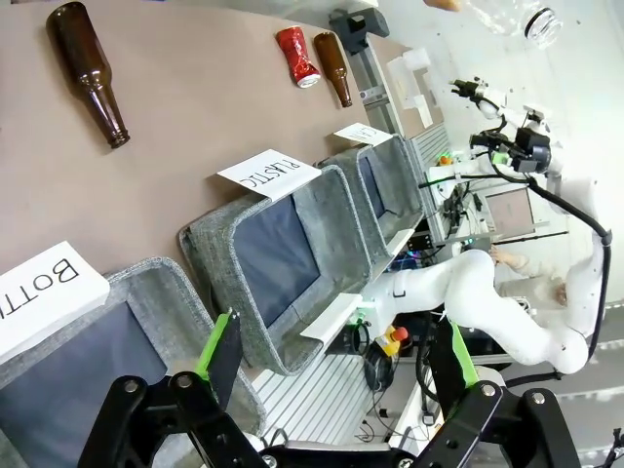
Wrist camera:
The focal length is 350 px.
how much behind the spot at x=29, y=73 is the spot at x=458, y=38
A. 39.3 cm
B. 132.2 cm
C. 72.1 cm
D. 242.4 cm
D. 242.4 cm
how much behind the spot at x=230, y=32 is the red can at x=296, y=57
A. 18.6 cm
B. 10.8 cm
B. 10.8 cm
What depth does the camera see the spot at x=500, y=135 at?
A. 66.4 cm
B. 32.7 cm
A. 66.4 cm
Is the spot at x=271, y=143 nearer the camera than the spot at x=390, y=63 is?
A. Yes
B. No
A. Yes
